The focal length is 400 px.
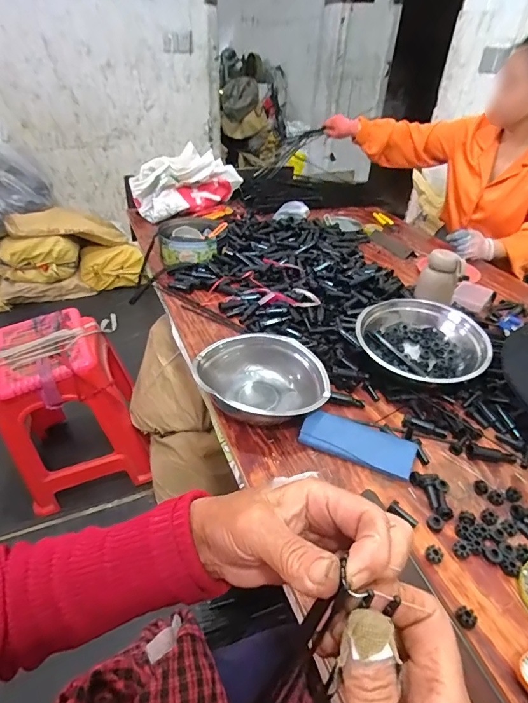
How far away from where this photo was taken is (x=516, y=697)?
0.365m

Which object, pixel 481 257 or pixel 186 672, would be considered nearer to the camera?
pixel 186 672

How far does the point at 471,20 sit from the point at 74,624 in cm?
269.5

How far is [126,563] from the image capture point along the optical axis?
292 millimetres

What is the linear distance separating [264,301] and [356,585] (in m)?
0.717

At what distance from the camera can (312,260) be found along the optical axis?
1032mm

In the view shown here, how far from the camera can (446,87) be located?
213.2 centimetres

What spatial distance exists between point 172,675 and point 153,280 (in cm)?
80.6

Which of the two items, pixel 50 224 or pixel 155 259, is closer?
pixel 155 259

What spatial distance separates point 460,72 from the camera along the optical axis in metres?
2.051

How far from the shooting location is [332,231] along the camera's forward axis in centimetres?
122.7

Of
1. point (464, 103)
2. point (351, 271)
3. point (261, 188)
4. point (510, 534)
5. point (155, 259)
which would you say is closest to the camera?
point (510, 534)

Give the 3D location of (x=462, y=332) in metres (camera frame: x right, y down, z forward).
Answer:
(0.352, -0.033, 0.703)

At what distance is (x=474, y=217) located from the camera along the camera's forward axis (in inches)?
52.97

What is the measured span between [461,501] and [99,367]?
976 millimetres

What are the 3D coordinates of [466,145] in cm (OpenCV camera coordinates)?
(69.2, -70.5, 135.2)

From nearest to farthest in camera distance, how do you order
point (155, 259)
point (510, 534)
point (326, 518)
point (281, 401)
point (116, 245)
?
point (326, 518) < point (510, 534) < point (281, 401) < point (155, 259) < point (116, 245)

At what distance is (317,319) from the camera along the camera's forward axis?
837 millimetres

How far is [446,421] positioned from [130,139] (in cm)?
264.7

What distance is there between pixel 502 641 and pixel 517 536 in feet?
0.423

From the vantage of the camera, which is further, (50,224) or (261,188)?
(50,224)

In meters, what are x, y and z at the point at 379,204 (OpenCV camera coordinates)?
(0.514, -0.656, 1.764)

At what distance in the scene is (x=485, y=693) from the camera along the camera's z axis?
373mm
